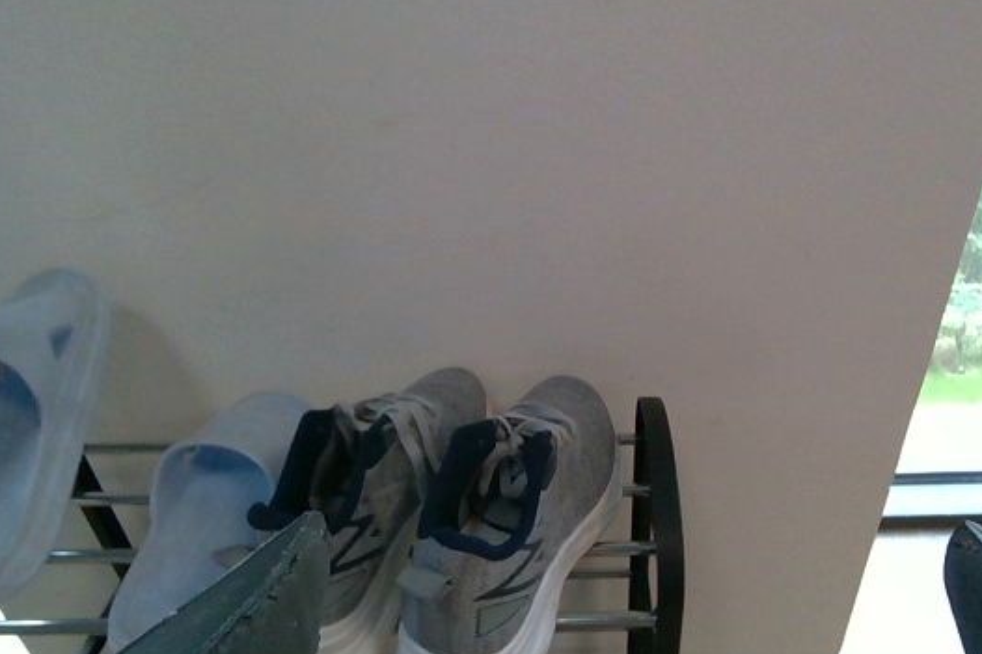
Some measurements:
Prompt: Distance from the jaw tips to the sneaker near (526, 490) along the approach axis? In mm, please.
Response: 263 millimeters.

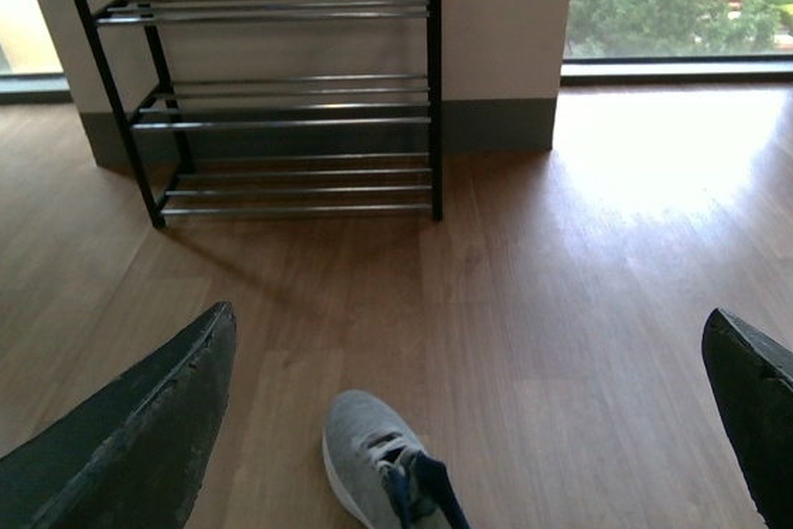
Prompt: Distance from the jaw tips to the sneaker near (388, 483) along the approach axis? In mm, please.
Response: 213 millimeters.

